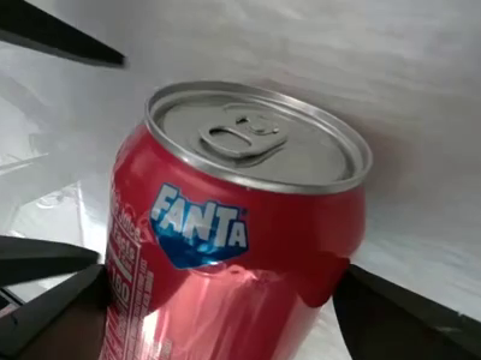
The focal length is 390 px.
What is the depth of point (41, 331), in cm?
6.5
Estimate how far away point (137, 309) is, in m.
0.092
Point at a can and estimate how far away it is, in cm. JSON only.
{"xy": [242, 163], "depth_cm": 7.9}
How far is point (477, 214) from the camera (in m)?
0.106
